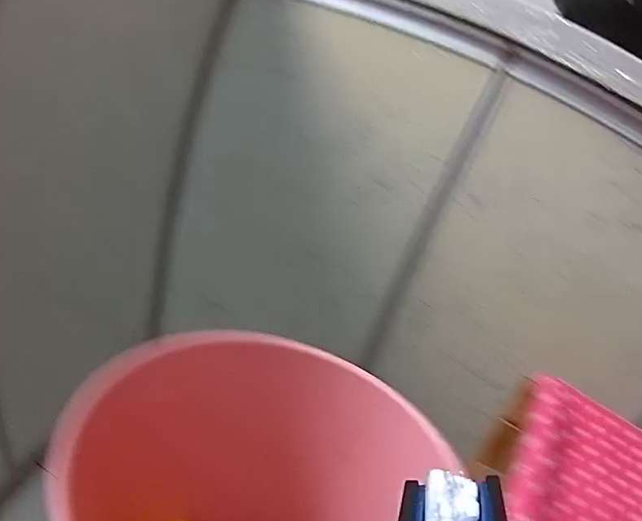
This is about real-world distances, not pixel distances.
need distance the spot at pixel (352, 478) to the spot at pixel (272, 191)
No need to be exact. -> Around 17 in.
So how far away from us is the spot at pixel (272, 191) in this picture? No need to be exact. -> Around 27 in.
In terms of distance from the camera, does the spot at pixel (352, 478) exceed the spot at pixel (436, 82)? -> No.
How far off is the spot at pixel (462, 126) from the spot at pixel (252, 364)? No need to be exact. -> Around 15 in.
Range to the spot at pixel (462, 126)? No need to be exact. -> Around 22 in.
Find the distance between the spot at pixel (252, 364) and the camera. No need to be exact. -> Around 13 in.
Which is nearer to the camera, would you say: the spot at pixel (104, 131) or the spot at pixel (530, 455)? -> The spot at pixel (530, 455).
